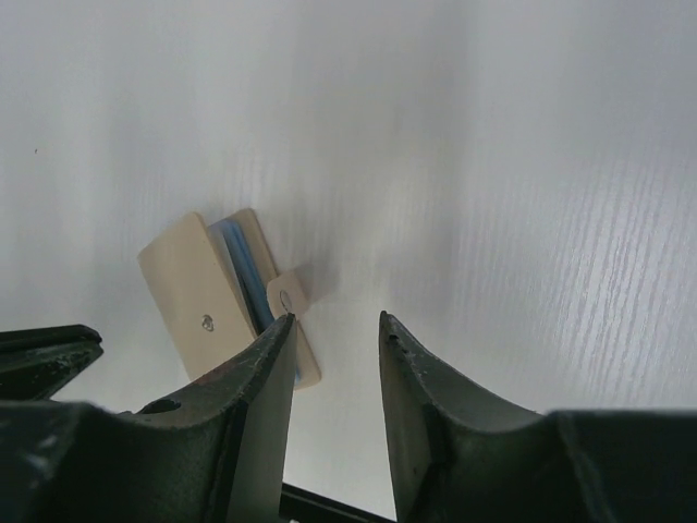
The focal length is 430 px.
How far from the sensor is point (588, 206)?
0.585ft

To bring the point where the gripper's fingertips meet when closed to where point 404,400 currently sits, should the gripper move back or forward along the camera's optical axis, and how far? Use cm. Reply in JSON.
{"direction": "back", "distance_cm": 6.4}

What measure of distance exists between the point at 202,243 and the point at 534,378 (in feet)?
0.58

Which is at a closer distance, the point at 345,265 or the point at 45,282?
the point at 345,265

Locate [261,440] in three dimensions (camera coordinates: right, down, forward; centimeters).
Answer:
(-1.6, 3.2, 7.8)

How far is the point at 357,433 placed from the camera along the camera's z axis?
232 mm

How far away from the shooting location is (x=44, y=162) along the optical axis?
0.28 meters

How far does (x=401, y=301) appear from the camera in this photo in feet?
0.70

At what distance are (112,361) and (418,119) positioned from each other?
9.86 inches

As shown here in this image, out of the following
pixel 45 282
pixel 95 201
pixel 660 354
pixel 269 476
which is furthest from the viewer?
pixel 45 282

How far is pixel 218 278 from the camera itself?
226 millimetres

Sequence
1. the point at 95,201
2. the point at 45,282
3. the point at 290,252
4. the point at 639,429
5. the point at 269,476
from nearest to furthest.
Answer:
the point at 639,429 → the point at 269,476 → the point at 290,252 → the point at 95,201 → the point at 45,282

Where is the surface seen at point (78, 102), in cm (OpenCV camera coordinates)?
(-16.8, -10.1, 26.3)

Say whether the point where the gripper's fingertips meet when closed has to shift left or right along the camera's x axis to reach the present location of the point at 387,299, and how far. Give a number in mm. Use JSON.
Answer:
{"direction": "right", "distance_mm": 23}

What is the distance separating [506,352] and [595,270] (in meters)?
0.05

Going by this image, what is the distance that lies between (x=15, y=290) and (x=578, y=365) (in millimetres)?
369

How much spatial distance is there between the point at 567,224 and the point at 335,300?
0.377 ft

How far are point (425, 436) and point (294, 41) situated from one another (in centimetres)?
20.4

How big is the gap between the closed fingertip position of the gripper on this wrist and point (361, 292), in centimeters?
7.1

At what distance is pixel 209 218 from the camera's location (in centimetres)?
24.3

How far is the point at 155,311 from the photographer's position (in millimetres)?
267

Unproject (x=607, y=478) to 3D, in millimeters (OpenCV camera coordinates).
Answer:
(19, 16, 31)

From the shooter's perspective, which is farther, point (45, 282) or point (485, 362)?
point (45, 282)

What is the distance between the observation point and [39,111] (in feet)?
0.90

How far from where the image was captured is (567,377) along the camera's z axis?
0.19 metres

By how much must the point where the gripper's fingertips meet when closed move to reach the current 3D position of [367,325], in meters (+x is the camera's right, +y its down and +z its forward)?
(0.014, 0.011, 0.071)

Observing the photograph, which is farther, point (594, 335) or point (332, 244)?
point (332, 244)
